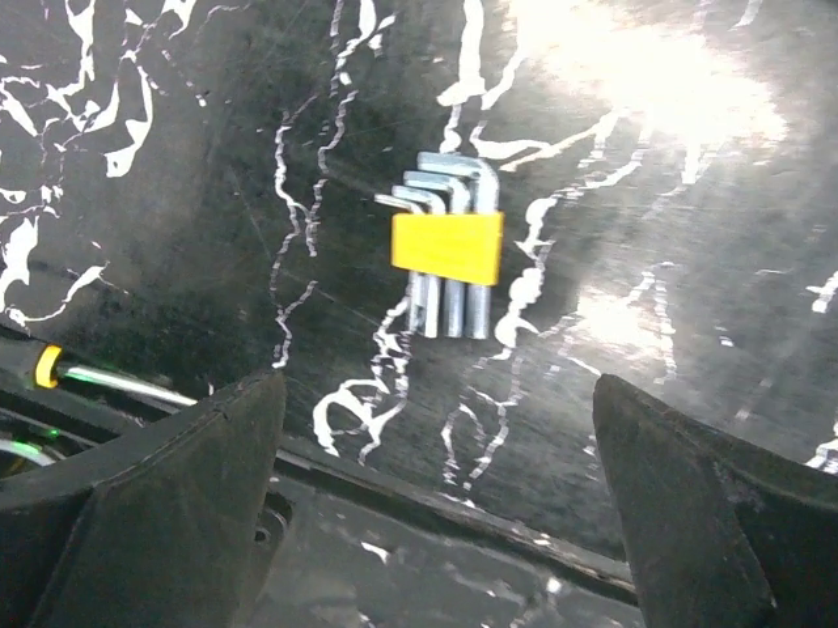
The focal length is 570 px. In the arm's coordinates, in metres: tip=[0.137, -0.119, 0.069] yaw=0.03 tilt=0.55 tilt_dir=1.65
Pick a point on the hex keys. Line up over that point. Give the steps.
Hex keys: at (449, 262)
Spot straight below the gripper: (441, 324)
Offset right in the image ≈ 0.004 m
Offset up in the image ≈ 0.023 m
Image right, in the arm's axes = (cos(yaw), sin(yaw)) = (cos(0.03), sin(0.03)) = (1.000, 0.030)
Image up, in the arm's axes = (-sin(yaw), cos(yaw)) = (-0.030, 1.000)
Move = offset right * image right + offset up * image up = 0.004 * (1.000, 0.030) + 0.023 * (-0.030, 1.000) = (0.003, 0.023) m
New position = tip + move = (0.137, -0.119) + (0.003, 0.023) = (0.140, -0.096) m
Distance to move = sqrt(0.003^2 + 0.023^2) = 0.023 m
Lined up before the move (within 0.02 m)? 0.023 >= 0.02, so no
